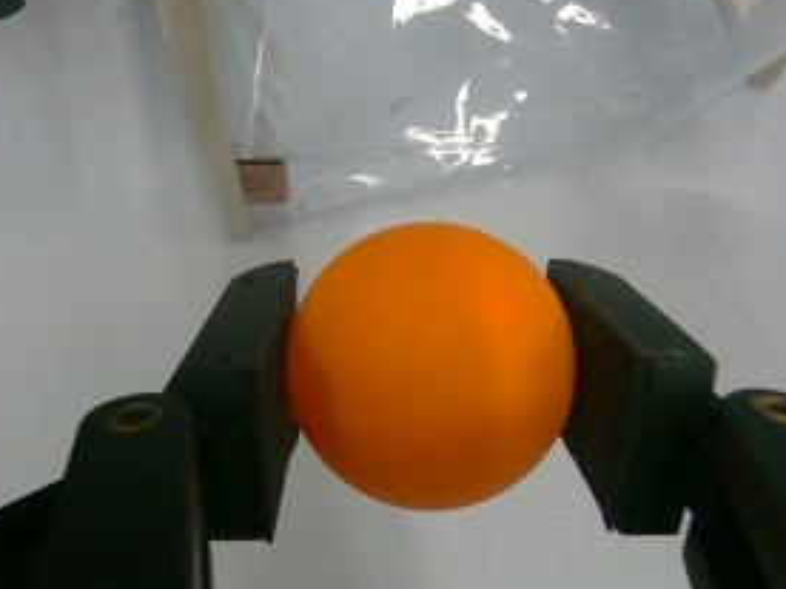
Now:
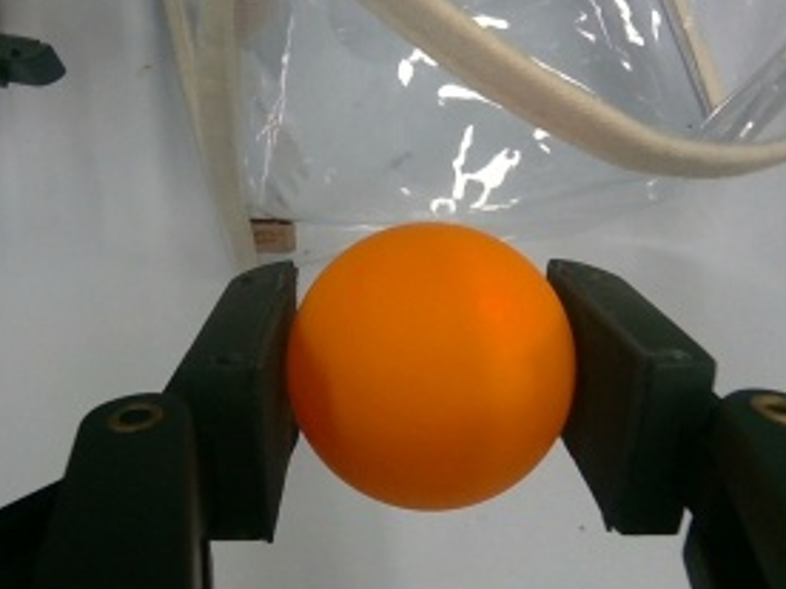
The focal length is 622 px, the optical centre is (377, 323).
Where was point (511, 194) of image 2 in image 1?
[521, 136]
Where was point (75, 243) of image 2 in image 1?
[50, 205]
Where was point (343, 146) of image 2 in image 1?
[337, 90]
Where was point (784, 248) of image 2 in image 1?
out of view
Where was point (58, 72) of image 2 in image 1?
[17, 3]
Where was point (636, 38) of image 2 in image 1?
out of view
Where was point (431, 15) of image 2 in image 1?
out of view
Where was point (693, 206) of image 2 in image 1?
[720, 141]
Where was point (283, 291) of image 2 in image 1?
on the gripper
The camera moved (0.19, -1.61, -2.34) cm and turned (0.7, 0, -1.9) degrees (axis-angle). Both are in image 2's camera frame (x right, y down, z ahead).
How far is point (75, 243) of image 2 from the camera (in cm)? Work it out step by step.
Same point in image 1: (50, 205)
Lens distortion: small
Without the rotation = (50, 205) rotated by (-0.7, 0, 1.9) degrees = (55, 202)
Shift in y = 202 − 243 = -41 px
Pixels from centre = 202 − 323 = -121 px
Depth = (focal length × move down − pixels from centre × move ahead) ÷ shift = (622 × (-1.61) − (-121) × (-2.34)) ÷ (-41) = (-1001.42 − 283.14) ÷ (-41) = -1284.56 ÷ (-41) = 31.3 cm
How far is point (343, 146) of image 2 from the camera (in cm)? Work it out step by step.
Same point in image 1: (337, 90)
Lens distortion: small
Without the rotation = (337, 90) rotated by (-0.7, 0, 1.9) degrees = (345, 97)
Shift in y = 97 − 146 = -49 px
Pixels from centre = 97 − 323 = -226 px
Depth = (focal length × move down − pixels from centre × move ahead) ÷ shift = (622 × (-1.61) − (-226) × (-2.34)) ÷ (-49) = (-1001.42 − 528.84) ÷ (-49) = -1530.26 ÷ (-49) = 31.2 cm
